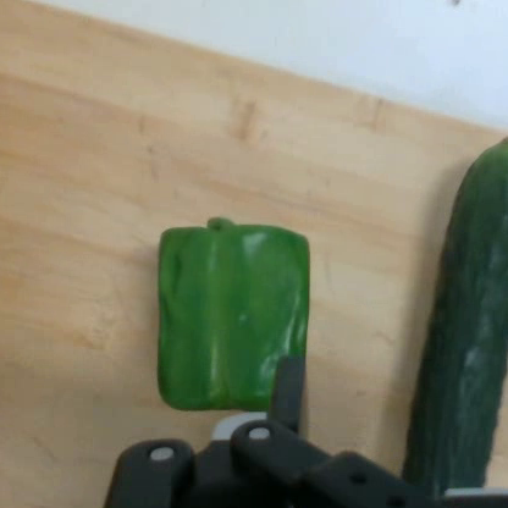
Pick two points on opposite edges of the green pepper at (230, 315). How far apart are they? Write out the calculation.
Physical size ≈ 6.0 cm
Endpoints: (159, 315), (308, 315)
Size in the image = 308 − 159 = 149 px
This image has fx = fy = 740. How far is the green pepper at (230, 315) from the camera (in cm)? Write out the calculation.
Depth = focal length × physical size / size in the image = 740 × 6.0 / 149 = 29.8 cm
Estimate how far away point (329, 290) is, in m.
0.360
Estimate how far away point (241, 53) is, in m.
0.393
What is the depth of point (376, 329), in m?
0.355
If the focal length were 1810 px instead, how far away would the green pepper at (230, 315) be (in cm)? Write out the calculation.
Depth = focal length × physical size / size in the image = 1810 × 6.0 / 149 = 72.9 cm
